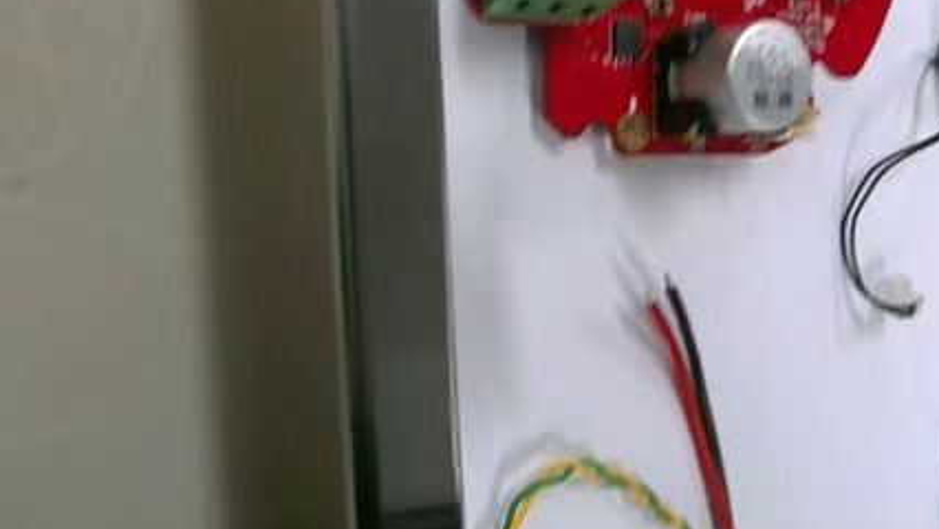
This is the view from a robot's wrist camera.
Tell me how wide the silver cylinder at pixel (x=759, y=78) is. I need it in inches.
0.8

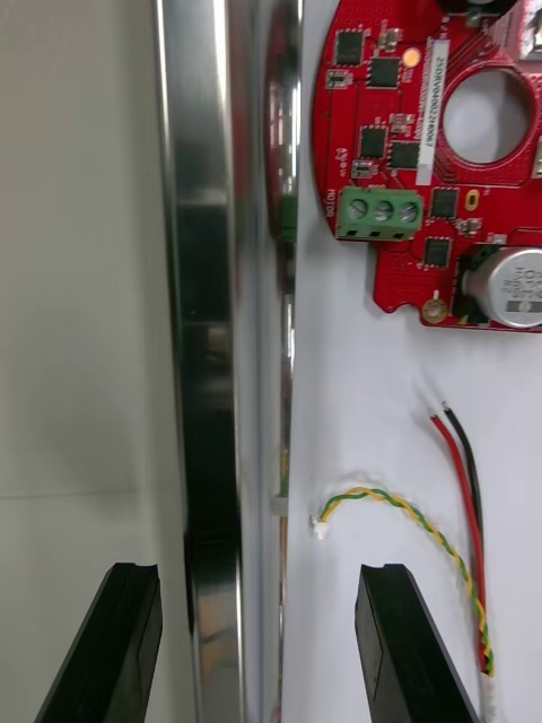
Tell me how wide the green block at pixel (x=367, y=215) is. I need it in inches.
0.4

